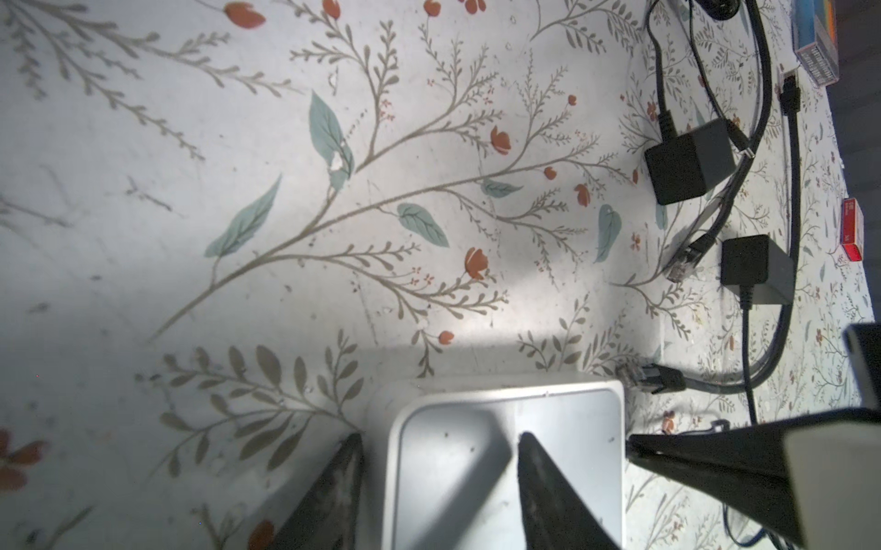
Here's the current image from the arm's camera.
If the camera faces along -z, as in OpenGL, which would have the larger z coordinate, the switch at pixel (506, 419) or the loose network plug at pixel (638, 376)?
The switch.
In a depth map where nearer surfaces are rendered brighter, which of the loose network plug at pixel (638, 376) or the switch at pixel (506, 419) would appear darker?
The loose network plug.
